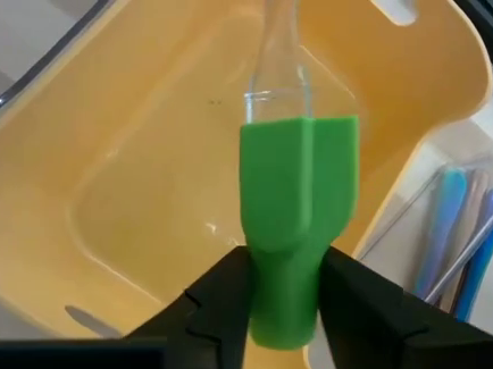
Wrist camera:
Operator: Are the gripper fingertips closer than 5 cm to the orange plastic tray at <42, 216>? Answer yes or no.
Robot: no
